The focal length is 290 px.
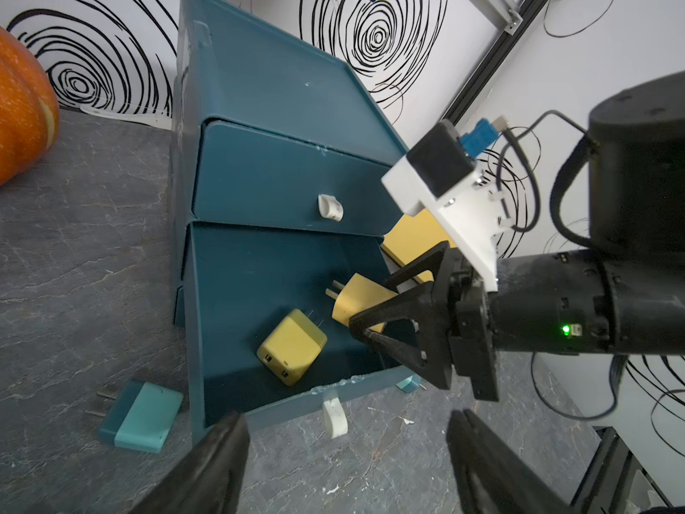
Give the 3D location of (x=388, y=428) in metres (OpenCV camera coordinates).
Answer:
(0.056, 0.192, 0.341)

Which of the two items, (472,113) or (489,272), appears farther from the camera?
(472,113)

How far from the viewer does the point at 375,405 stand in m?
0.351

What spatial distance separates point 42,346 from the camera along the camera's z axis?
243 millimetres

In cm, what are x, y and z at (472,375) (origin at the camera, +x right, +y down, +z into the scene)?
(7.5, 6.4, 16.4)

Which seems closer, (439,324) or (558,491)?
(439,324)

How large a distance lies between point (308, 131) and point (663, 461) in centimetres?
79.8

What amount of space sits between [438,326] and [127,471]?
0.256m

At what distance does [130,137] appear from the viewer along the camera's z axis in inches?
16.94

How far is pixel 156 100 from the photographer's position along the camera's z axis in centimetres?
48.3

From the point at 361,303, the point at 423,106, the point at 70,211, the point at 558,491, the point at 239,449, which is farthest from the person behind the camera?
the point at 423,106

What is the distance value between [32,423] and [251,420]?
0.182 metres

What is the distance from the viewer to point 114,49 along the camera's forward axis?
0.419 m

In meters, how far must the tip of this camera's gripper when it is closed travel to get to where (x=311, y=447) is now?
0.236

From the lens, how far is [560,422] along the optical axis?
497 millimetres

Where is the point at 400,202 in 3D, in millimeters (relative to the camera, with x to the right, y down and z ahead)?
(36, -31, 175)

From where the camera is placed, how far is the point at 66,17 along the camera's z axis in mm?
378

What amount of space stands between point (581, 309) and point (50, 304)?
405 mm

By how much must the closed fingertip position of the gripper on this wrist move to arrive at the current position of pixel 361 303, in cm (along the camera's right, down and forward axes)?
(1.4, -1.7, 13.3)

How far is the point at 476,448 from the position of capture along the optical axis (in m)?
0.075

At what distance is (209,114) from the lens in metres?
0.159

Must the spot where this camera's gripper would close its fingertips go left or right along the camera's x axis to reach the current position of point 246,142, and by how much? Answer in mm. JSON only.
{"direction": "left", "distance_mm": 59}

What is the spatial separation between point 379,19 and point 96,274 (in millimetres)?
601

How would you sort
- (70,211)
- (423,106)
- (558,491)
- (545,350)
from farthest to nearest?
(423,106)
(558,491)
(70,211)
(545,350)

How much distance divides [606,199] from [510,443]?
16.61 inches

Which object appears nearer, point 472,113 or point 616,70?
point 616,70

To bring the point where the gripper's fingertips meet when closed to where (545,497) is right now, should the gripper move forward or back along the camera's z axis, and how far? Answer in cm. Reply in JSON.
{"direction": "back", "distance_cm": 3.7}
